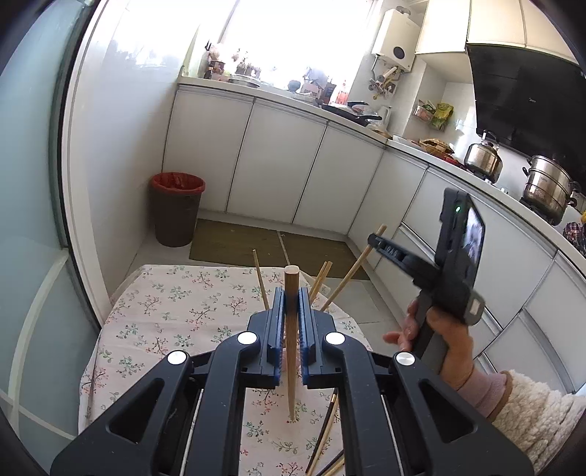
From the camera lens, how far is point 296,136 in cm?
109.4

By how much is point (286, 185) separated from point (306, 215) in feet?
0.791

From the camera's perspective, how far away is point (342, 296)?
1088mm

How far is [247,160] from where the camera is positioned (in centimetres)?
111.4

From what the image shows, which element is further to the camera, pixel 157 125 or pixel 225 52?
pixel 225 52

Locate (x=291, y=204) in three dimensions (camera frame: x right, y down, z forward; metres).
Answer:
(-0.011, -0.206, 1.318)

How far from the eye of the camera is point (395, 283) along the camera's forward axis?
41.27 inches

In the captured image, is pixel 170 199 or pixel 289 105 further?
pixel 289 105

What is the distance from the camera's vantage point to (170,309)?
424 mm

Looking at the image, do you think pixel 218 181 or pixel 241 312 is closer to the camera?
pixel 241 312

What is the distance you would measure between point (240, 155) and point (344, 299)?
896 mm

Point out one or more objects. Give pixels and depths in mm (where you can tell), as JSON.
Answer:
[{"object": "red liner", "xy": [177, 181], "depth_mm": 1006}, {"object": "floral tablecloth", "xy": [175, 314], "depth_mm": 420}, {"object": "slanted chopstick", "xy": [348, 275]}, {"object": "wooden chopstick", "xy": [292, 366]}]

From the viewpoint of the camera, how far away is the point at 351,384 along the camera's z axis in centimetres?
5.7

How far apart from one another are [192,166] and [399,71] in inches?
69.41

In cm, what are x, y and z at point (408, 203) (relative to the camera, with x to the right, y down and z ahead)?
(57.9, -18.3, 102.7)

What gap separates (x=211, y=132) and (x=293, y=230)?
77.7 centimetres

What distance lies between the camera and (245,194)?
122.3 cm

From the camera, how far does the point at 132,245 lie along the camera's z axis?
30.97 inches
